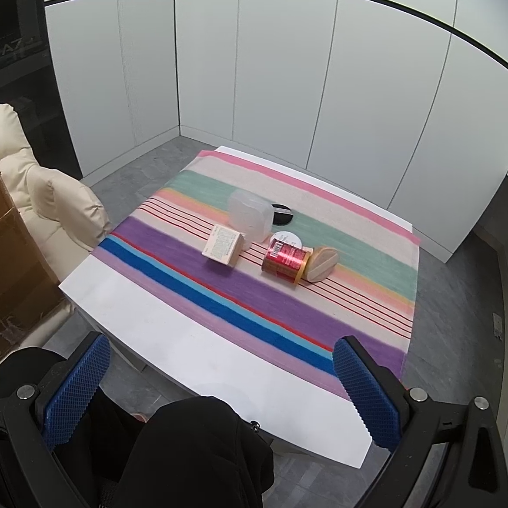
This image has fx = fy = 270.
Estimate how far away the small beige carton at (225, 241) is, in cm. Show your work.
Real size ~ 5.2 cm
Opposite edges: (217, 261), (231, 229)
Apparent size = sqrt((231 - 217)**2 + (261 - 229)**2) = 35 px
Depth = focal length * real size / apparent size = 270 * 5.2 / 35 = 40.1 cm
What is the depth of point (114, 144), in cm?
131.0
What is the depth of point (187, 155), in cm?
151.1
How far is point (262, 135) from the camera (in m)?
1.323
